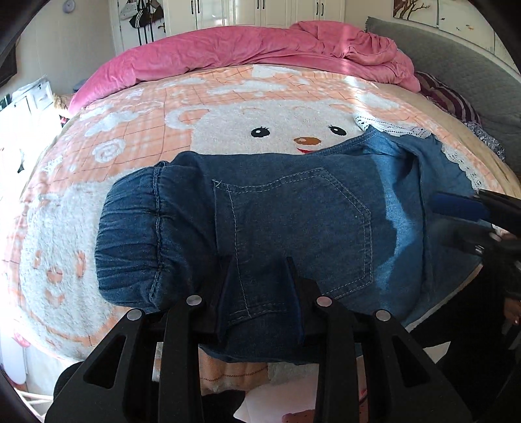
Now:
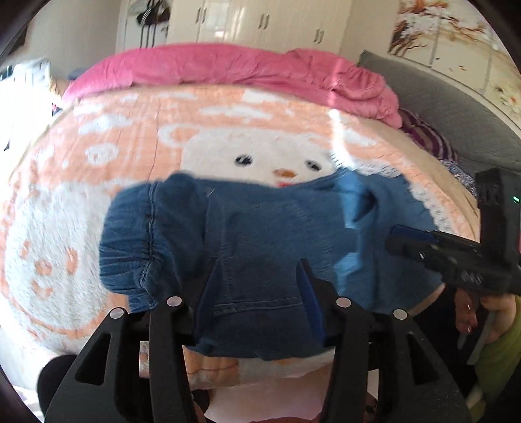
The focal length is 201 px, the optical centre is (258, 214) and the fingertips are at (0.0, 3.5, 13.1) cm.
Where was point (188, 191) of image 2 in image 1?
[196, 171]
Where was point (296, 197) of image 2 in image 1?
[324, 162]
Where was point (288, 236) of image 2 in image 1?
[318, 211]
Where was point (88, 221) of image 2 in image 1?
[94, 219]
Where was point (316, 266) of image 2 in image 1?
[356, 246]
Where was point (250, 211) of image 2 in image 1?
[271, 186]
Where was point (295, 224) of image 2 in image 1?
[325, 194]
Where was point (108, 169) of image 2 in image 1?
[115, 163]
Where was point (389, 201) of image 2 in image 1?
[426, 162]
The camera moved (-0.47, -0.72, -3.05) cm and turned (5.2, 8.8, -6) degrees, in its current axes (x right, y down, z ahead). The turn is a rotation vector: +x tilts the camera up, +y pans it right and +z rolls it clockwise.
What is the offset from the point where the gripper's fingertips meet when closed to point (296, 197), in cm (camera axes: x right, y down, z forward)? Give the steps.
Match in image 1: (324, 162)
Lens distortion: small
With the camera's turn undone = (324, 162) rotated by (-5.2, -8.8, 6) degrees = (294, 188)
Shift in y = 188 - 197 = -9 px, too small to triangulate
Depth ≈ 20.3 cm
Right of the camera = (x - centre x) · depth / focal length = (296 - 258) · 20.3 / 201 = 3.8 cm
Down from the camera = (y - centre y) · depth / focal length = (197 - 214) · 20.3 / 201 = -1.7 cm
From the fingertips = (right, down, depth) - fingertips = (3.8, -1.7, 20.3) - (0.0, 3.5, 13.1) = (3.8, -5.2, 7.2) cm
Would closing now pinch that exact spot? no
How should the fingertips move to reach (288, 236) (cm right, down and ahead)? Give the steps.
Match in image 1: (318, 211)
Lens distortion: small
With the camera's turn undone = (318, 211) rotated by (-5.2, -8.8, 6) degrees = (285, 234)
Shift in x = 285 - 288 = -3 px, too small to triangulate
Depth ≈ 17.0 cm
Right of the camera = (x - centre x) · depth / focal length = (288 - 258) · 17.0 / 201 = 2.5 cm
Down from the camera = (y - centre y) · depth / focal length = (236 - 214) · 17.0 / 201 = 1.9 cm
From the fingertips = (right, down, depth) - fingertips = (2.5, 1.9, 17.0) - (0.0, 3.5, 13.1) = (2.5, -1.6, 3.9) cm
Would closing now pinch that exact spot? no
